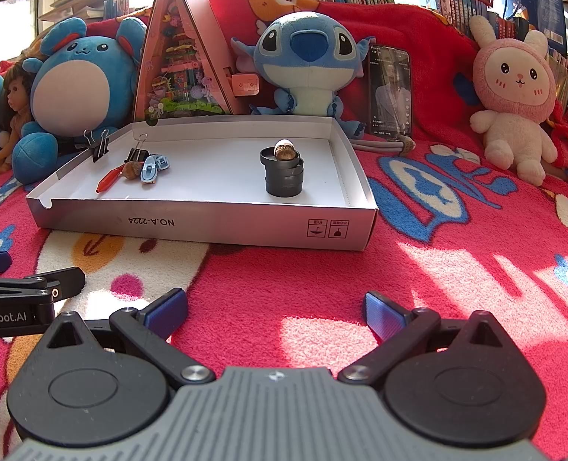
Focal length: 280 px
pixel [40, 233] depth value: 7.3 in
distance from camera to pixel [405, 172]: 11.2 in
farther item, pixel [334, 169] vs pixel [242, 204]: pixel [334, 169]
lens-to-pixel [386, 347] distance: 2.7 in
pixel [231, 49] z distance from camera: 14.8 in
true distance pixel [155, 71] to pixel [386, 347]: 17.0 in
